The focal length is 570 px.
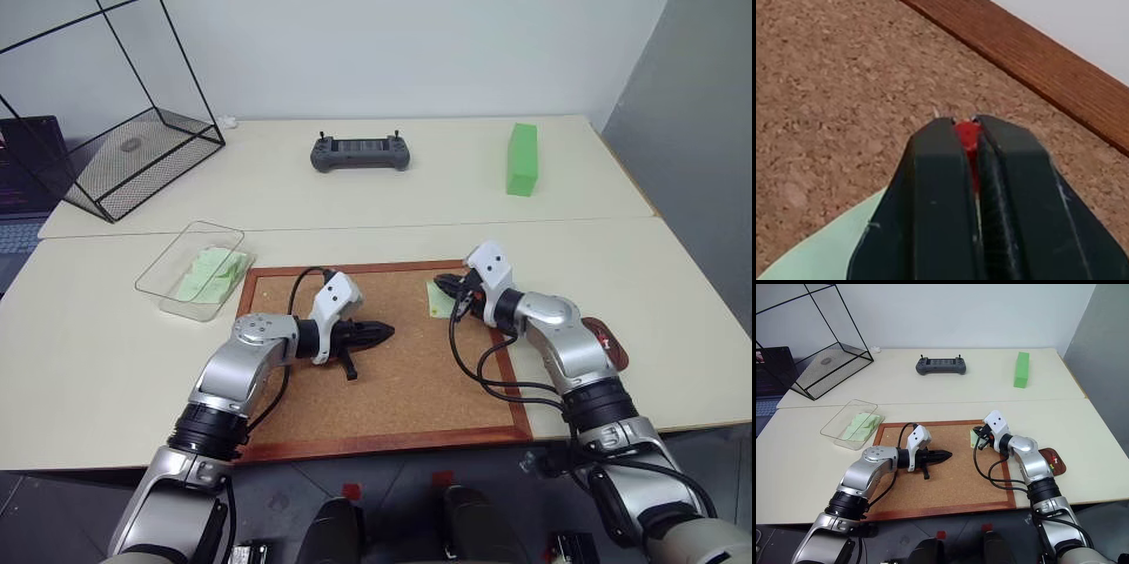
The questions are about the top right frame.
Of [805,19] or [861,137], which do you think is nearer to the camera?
[861,137]

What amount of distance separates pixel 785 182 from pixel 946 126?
0.046 meters

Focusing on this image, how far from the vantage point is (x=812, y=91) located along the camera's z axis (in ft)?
0.452

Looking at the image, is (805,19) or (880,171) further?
(805,19)

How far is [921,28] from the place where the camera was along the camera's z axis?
15.5cm

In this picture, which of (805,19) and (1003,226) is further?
(805,19)

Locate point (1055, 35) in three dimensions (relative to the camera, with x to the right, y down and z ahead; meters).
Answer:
(0.035, -0.033, 0.176)

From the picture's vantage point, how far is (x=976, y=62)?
0.149 meters

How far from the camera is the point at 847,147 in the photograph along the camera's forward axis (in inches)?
5.08

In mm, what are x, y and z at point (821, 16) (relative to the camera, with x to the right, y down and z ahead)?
(-34, -35, 154)

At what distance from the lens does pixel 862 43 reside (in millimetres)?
150

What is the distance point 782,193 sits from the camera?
0.120 m

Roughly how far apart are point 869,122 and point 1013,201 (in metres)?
0.066

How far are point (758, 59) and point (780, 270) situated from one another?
59mm

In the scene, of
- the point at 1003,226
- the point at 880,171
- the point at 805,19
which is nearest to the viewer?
the point at 1003,226

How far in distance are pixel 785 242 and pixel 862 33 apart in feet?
0.207

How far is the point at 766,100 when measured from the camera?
135mm

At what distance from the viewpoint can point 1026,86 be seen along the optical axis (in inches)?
5.73

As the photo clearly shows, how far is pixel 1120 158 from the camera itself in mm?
135

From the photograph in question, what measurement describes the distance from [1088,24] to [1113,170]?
65mm

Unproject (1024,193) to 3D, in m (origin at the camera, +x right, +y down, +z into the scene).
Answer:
(0.011, 0.007, 0.075)

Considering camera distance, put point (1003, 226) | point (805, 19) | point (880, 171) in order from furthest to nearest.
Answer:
point (805, 19)
point (880, 171)
point (1003, 226)

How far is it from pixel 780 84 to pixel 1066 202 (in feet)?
0.286
